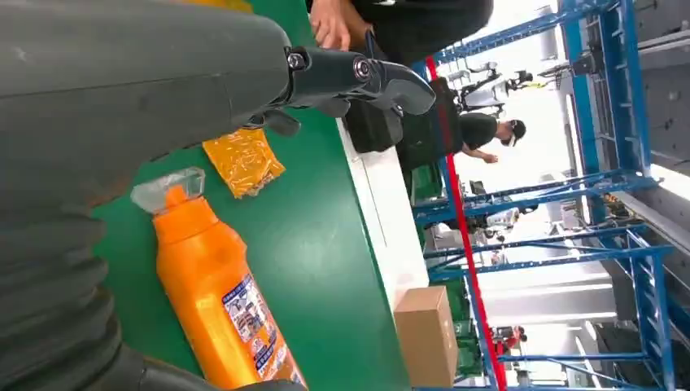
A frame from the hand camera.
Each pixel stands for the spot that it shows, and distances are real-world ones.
[request] I'm wondering how far the spot at pixel (215, 336) is from the spot at pixel (216, 339).
[reply] Looks like 0.3 centimetres.
[request] What's the range from the camera to the spot at pixel (216, 339)?
[reply] I'd say 30.5 centimetres.
[request] Could you estimate how far the spot at pixel (215, 336) is from the camera?
[reply] I'd say 30.5 centimetres.
